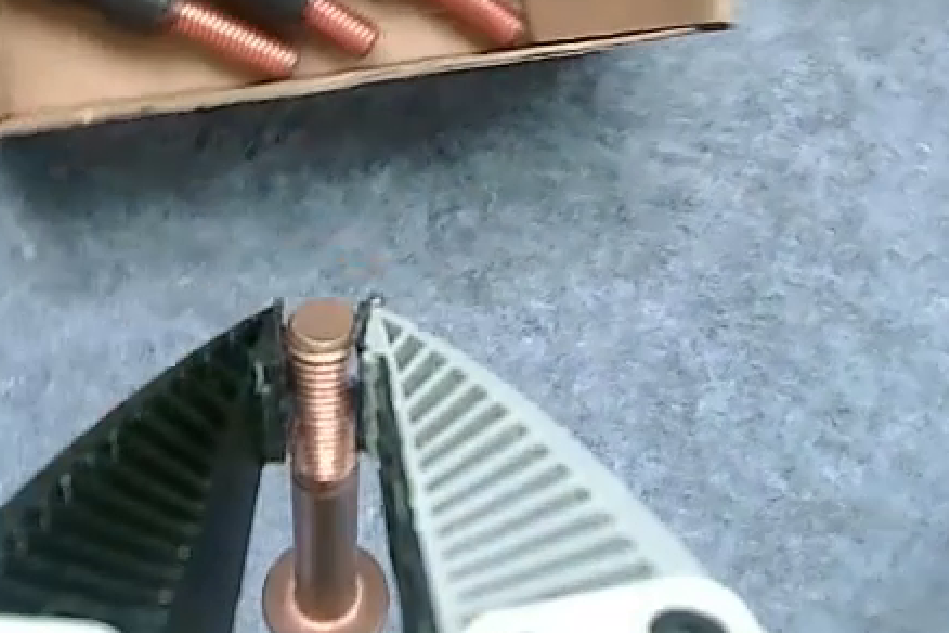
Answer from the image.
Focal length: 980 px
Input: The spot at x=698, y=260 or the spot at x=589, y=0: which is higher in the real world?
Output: The spot at x=589, y=0
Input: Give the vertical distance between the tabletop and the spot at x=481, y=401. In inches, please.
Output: 5.1 inches
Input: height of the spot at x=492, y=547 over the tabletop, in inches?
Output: 5.9 inches
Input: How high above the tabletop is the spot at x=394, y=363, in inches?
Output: 4.7 inches
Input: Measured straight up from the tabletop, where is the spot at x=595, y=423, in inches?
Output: 0.0 inches
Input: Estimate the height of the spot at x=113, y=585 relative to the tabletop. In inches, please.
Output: 5.9 inches
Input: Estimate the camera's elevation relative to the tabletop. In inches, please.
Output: 9.1 inches
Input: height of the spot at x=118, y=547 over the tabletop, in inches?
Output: 5.7 inches
